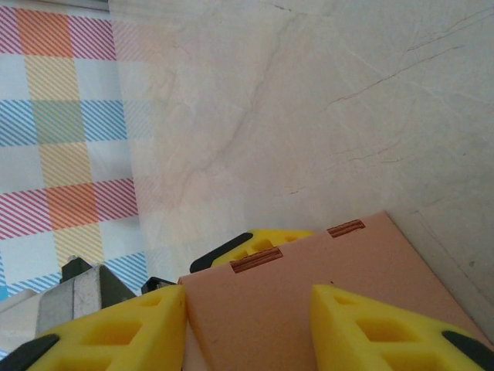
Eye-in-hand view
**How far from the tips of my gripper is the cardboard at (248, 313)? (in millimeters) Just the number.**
8

